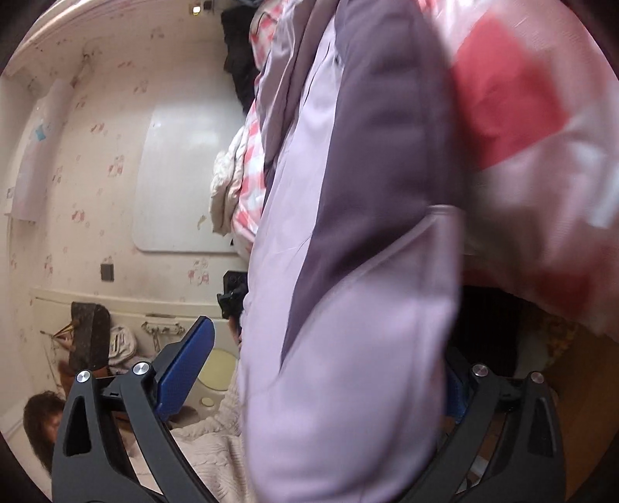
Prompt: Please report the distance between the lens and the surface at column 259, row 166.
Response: 64.4 centimeters.

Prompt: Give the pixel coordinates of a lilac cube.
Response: Can't see any lilac cube.

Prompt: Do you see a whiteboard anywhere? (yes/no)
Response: Yes.

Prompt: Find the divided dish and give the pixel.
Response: Not in frame.

